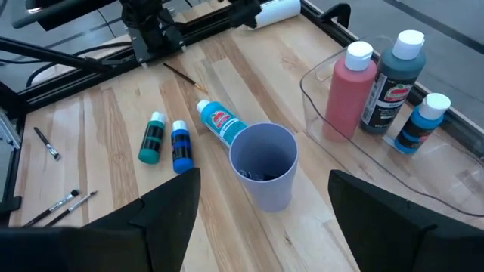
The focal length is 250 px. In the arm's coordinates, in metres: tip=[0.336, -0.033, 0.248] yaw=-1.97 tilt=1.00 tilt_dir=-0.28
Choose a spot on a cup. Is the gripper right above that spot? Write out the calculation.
Cup: at (263, 166)
Spot straight below the gripper: (285, 267)
Error right in the image ≈ -0.017 m
Error up in the image ≈ 0.122 m
Image right, in the arm's axes = (cos(yaw), sin(yaw)) = (cos(-1.97), sin(-1.97)) = (-0.389, -0.921)
Image up, in the arm's axes = (-sin(yaw), cos(yaw)) = (0.921, -0.389)
Move = error right × image right + error up × image up = -0.017 × (-0.389, -0.921) + 0.122 × (0.921, -0.389) = (0.119, -0.032) m
Goal = tip + move = (0.336, -0.033) + (0.119, -0.032) = (0.455, -0.065) m
Length of the move = √(0.119² + (-0.032)²) = 0.123 m
Lined up (within 0.02 m)? 0.123 ≥ 0.02, so no
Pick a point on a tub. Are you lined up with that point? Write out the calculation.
Tub: at (423, 188)
Spot straight below the gripper: (285, 267)
Error right in the image ≈ 0.202 m
Error up in the image ≈ 0.095 m
Image right, in the arm's axes = (cos(yaw), sin(yaw)) = (cos(-1.97), sin(-1.97)) = (-0.389, -0.921)
Image up, in the arm's axes = (-sin(yaw), cos(yaw)) = (0.921, -0.389)
Move = error right × image right + error up × image up = 0.202 × (-0.389, -0.921) + 0.095 × (0.921, -0.389) = (0.009, -0.223) m
Goal = tip + move = (0.336, -0.033) + (0.009, -0.223) = (0.345, -0.256) m
Length of the move = √(0.009² + (-0.223)²) = 0.223 m
Lined up (within 0.02 m)? 0.223 ≥ 0.02, so no
